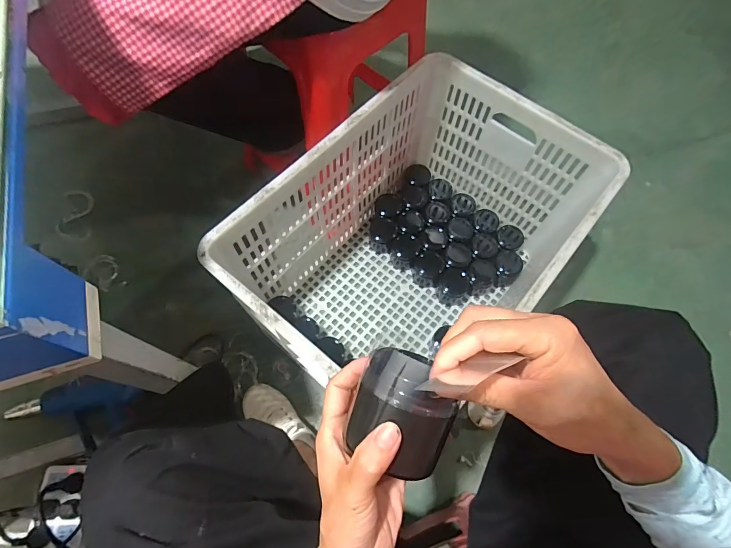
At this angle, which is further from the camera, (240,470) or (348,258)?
(348,258)

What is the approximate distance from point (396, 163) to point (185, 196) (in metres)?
0.533

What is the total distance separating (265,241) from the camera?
0.659 metres

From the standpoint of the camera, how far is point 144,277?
89.3 cm

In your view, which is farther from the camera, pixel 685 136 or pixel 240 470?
pixel 685 136

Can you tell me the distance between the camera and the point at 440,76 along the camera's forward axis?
741 mm

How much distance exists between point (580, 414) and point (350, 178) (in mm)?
644

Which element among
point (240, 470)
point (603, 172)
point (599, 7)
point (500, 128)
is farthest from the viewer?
point (599, 7)

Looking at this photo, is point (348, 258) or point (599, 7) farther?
point (599, 7)

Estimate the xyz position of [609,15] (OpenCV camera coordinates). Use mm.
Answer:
(822, -870, 1276)

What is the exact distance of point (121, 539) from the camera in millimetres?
317

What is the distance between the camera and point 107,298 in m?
0.870

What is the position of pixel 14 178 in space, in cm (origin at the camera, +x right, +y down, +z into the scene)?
(-26.1, -7.1, 28.5)

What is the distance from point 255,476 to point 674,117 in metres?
1.425

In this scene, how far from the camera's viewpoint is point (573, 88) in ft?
3.791

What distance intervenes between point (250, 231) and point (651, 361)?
0.561 metres

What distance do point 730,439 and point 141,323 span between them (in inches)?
53.24

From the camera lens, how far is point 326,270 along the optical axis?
895mm

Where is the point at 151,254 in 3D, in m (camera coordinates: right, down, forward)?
(-0.517, -0.046, 0.909)

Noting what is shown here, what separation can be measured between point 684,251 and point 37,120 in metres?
1.657

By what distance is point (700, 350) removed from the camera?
0.382m

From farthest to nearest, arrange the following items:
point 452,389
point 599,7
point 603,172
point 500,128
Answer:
1. point 599,7
2. point 500,128
3. point 603,172
4. point 452,389

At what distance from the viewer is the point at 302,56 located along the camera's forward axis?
0.591 m
